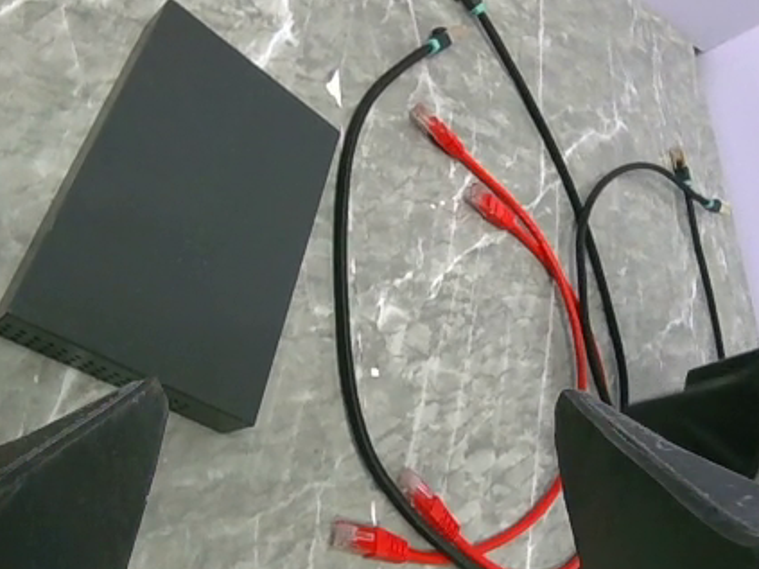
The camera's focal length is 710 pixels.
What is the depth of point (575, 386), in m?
0.49
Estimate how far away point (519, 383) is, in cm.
44.6
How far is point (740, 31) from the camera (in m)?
0.86
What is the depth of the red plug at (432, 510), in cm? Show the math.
Physical size ~ 4.3 cm
Edge pixels: (400, 475), (456, 535)
Apparent size = sqrt((456 - 400)**2 + (535 - 475)**2) = 82 px
Distance from the camera = focal length * physical size / apparent size = 710 * 4.3 / 82 = 37.2 cm
